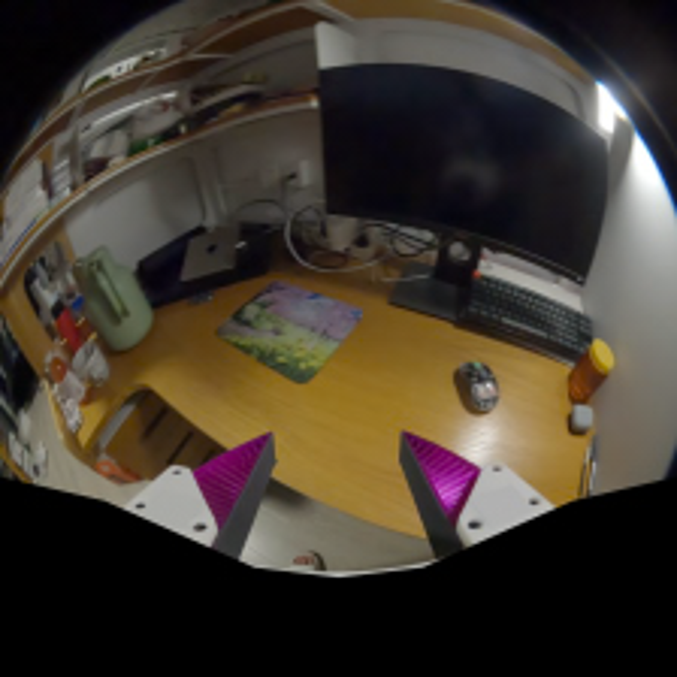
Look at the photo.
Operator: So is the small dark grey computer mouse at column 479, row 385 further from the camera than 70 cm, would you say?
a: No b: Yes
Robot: a
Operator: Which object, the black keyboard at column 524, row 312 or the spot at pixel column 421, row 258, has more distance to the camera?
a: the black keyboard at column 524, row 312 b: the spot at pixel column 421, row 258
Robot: b
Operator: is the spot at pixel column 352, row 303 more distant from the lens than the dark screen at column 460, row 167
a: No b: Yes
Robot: b
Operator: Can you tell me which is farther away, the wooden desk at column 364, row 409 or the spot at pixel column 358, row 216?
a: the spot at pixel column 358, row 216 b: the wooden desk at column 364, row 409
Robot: a
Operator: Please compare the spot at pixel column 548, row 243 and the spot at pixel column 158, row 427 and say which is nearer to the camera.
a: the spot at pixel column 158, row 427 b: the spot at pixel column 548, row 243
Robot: b
